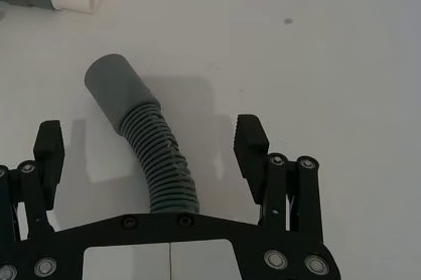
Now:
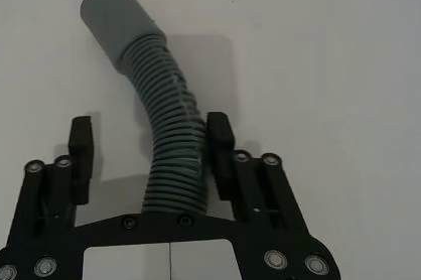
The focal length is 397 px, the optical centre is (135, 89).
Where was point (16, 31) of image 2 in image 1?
[26, 96]
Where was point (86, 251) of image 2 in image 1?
on the gripper
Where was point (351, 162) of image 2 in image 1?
hidden
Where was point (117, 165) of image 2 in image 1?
hidden
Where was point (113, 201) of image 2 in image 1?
hidden
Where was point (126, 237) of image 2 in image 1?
on the gripper
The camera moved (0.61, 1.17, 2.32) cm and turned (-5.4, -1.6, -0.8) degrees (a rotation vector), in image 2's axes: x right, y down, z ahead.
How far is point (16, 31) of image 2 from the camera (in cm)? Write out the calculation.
Match in image 1: (26, 96)
Lens distortion: small
Without the rotation = (26, 96) rotated by (5.4, 1.6, 0.8) degrees = (38, 57)
Disparity in y = 57 - 31 = 26 px
Pixels from centre = 57 - 89 = -32 px
Depth = (focal length * move down - pixels from centre * move ahead) / disparity = (397 * 1.17 - (-32) * 2.32) / 26 = (464.49 - (-74.24)) / 26 = 538.73 / 26 = 20.7 cm
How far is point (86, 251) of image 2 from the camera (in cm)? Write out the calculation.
Match in image 1: it moves with the camera, so can't triangulate
Estimated depth ≈ 10.9 cm
